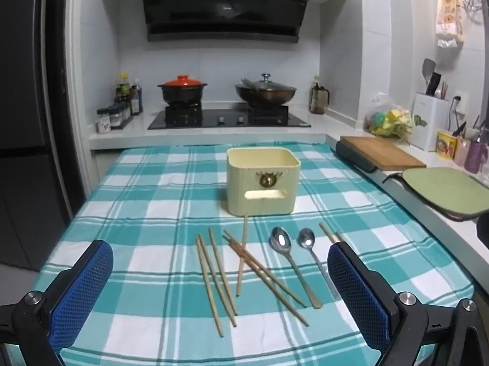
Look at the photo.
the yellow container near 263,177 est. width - 16 centimetres
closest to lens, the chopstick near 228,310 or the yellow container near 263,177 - the chopstick
